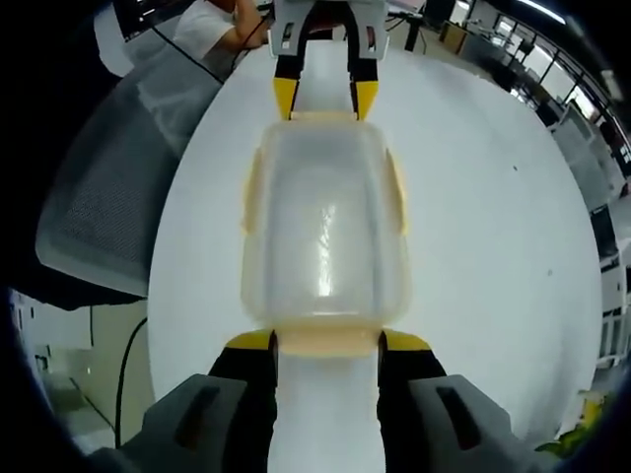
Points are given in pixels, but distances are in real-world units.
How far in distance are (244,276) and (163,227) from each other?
0.140 metres

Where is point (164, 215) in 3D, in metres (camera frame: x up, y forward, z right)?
(0.033, 0.217, -0.210)

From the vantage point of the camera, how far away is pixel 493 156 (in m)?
0.263

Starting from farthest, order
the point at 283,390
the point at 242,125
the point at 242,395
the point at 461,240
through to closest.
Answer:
1. the point at 242,125
2. the point at 461,240
3. the point at 283,390
4. the point at 242,395

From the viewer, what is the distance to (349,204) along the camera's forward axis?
0.194 meters

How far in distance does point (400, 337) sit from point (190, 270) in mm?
211

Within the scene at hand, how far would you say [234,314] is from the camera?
0.594 ft

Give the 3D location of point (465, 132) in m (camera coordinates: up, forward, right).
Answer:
(0.195, 0.277, 0.258)

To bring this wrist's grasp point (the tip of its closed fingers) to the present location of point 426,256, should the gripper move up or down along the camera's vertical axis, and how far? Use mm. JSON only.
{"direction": "up", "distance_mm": 38}

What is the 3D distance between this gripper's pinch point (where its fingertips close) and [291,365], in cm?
8.2

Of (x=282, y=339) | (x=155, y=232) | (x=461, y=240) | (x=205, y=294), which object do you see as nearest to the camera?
(x=282, y=339)

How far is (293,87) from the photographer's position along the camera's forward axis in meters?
0.143

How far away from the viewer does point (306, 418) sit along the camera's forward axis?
14.7 cm

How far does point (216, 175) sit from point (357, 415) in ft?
1.037

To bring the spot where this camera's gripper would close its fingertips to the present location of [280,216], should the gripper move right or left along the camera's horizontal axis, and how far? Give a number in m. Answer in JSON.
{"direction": "left", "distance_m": 0.051}

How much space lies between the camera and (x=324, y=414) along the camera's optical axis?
14.9cm

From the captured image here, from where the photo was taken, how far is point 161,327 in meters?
0.171

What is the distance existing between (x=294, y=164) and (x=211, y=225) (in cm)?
11.4

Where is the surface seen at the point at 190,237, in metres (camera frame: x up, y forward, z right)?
(0.002, 0.206, -0.152)

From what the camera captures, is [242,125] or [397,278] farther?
[242,125]

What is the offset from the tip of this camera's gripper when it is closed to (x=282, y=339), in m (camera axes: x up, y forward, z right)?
(-0.004, -0.015, -0.035)

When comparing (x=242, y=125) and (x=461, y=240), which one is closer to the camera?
(x=461, y=240)

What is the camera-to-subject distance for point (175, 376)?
15.2cm

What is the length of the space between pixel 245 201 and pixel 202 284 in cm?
10.2

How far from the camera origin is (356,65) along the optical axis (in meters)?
0.128

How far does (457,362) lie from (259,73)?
590mm
